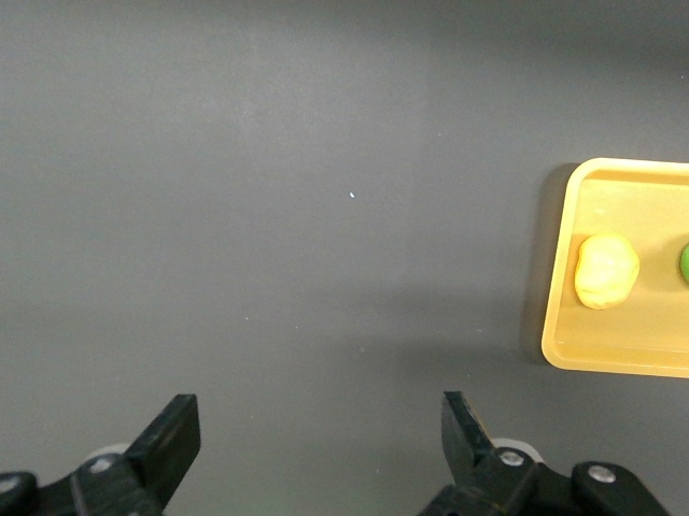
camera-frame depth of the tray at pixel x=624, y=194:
509 millimeters
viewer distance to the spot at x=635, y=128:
497 millimeters
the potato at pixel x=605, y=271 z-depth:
481 millimeters
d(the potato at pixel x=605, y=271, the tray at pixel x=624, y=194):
107 millimeters
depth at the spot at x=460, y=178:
515 millimeters
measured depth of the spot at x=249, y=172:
521 millimeters
